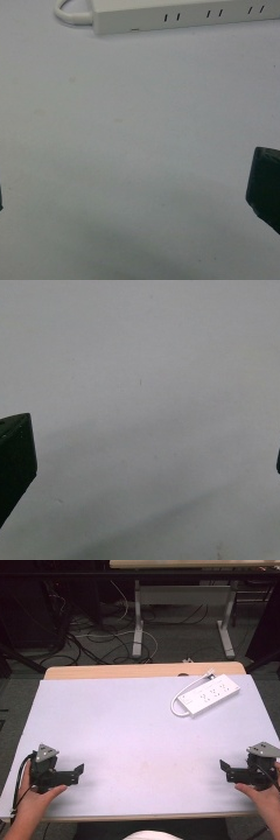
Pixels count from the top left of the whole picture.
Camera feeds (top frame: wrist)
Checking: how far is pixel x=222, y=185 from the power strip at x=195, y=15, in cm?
Roughly 18.2 centimetres in a straight line.
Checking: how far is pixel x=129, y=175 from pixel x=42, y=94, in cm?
Roughly 9.7 centimetres in a straight line.
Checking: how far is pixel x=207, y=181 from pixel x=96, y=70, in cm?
Roughly 12.7 centimetres in a straight line.
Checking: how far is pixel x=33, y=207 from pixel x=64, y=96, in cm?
Roughly 9.2 centimetres in a straight line.
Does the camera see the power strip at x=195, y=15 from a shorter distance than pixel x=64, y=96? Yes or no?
No
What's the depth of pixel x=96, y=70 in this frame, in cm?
Roughly 21.5 centimetres from the viewpoint.
